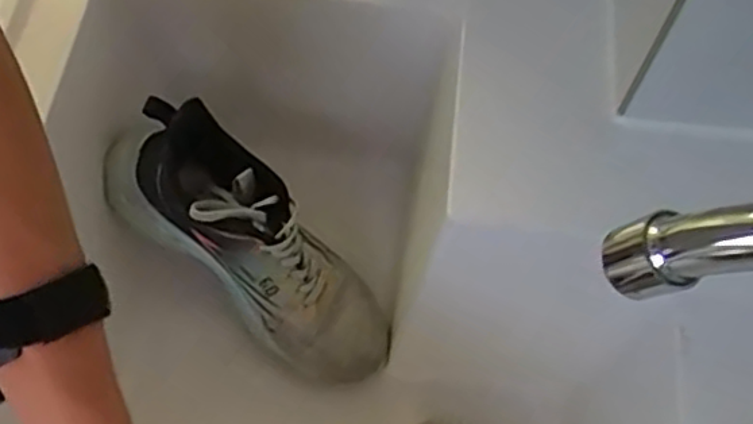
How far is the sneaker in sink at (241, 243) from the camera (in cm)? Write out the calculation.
Endpoints: (131, 131), (378, 371)
Actual span ≈ 28.3 cm
Span in the image = √((378 − 131)² + (371 − 131)²) = 344 px
Focal length ≈ 770 px
Depth = focal length × actual span / span in the image = 770 × 28.3 / 344 = 63.3 cm
